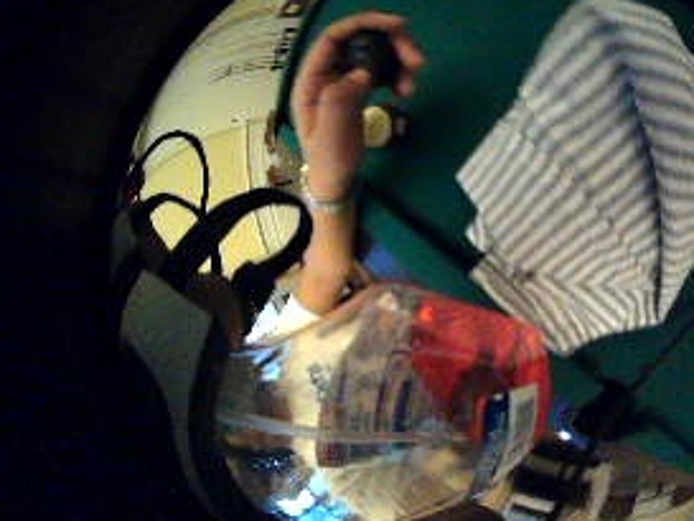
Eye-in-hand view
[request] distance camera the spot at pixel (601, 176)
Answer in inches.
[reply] 1.7 inches
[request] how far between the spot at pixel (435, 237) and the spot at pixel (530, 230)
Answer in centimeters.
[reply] 12.7 centimeters
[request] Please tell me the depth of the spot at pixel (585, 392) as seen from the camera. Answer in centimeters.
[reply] 7.7 centimeters
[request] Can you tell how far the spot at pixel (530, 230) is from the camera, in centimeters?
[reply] 10.2 centimeters
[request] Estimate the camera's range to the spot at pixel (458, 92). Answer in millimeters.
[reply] 145 millimeters
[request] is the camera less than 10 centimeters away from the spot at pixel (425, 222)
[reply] no
